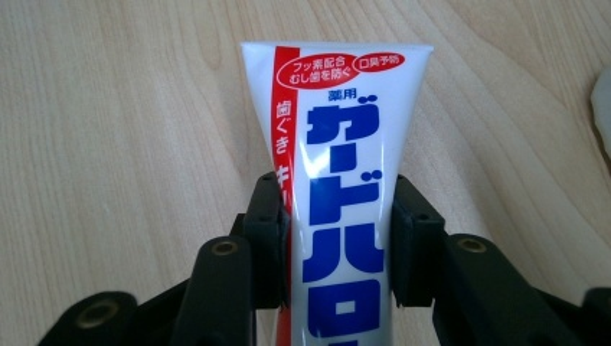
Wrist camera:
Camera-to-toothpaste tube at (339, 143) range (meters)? ~0.078 meters
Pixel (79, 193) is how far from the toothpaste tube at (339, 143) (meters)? ~0.110 meters
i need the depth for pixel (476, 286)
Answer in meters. ~0.056 meters
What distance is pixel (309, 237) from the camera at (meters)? ~0.079 meters
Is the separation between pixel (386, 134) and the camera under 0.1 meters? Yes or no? Yes
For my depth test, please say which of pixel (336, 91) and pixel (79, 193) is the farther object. Pixel (79, 193)
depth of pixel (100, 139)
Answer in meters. ~0.129 meters
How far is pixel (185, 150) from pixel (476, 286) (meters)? ~0.111 meters
